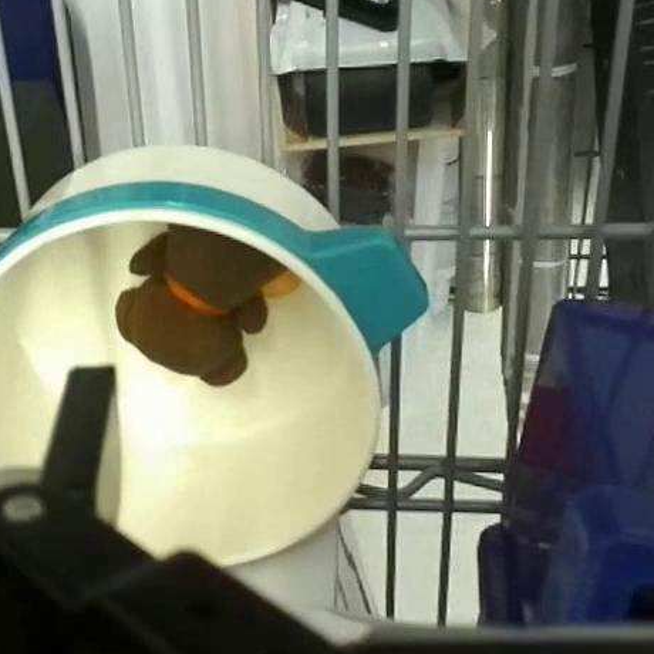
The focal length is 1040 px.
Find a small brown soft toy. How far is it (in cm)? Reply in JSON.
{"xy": [186, 316], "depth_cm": 31.3}
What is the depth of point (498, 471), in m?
0.387
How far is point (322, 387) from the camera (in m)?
0.327
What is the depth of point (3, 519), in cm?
11.1
